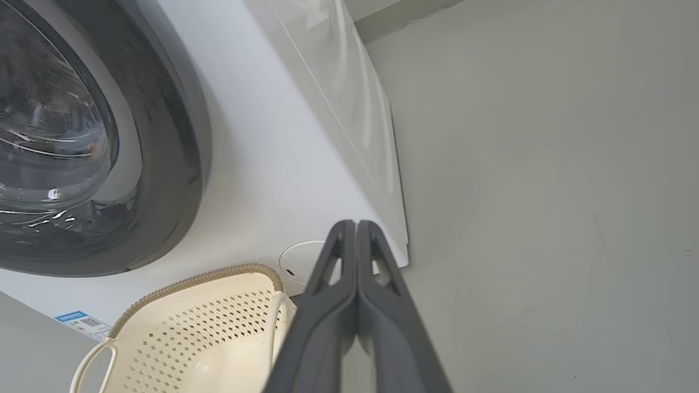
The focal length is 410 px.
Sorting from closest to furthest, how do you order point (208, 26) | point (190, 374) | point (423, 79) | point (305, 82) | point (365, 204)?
point (208, 26) < point (305, 82) < point (365, 204) < point (190, 374) < point (423, 79)

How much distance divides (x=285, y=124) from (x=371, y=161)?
0.521ft

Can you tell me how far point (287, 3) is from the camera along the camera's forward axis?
15.06 inches

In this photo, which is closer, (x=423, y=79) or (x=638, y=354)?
(x=638, y=354)

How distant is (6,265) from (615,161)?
2.503 feet

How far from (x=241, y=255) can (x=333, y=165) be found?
19.1 cm

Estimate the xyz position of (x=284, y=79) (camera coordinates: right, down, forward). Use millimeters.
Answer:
(-56, -100, 340)

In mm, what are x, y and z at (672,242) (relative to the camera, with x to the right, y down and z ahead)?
(335, 47, 418)

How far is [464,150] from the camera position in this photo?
649 millimetres

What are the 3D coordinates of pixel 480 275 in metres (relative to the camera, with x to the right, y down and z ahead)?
(0.157, 0.095, 0.495)

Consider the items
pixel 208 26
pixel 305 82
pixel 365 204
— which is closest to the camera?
pixel 208 26

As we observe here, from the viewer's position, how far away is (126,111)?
31.9cm

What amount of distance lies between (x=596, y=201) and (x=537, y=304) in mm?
151

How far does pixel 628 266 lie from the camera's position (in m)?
0.423

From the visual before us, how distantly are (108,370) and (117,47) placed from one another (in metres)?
0.449

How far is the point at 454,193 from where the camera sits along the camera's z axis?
23.57 inches

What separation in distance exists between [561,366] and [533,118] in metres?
0.374

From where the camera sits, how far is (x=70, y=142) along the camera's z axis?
0.463 meters

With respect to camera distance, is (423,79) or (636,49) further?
(423,79)

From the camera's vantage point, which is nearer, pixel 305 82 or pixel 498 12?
pixel 305 82

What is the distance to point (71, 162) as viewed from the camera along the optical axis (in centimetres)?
47.9

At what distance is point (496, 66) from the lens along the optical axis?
0.761 m

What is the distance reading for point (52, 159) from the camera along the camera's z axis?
0.477 m
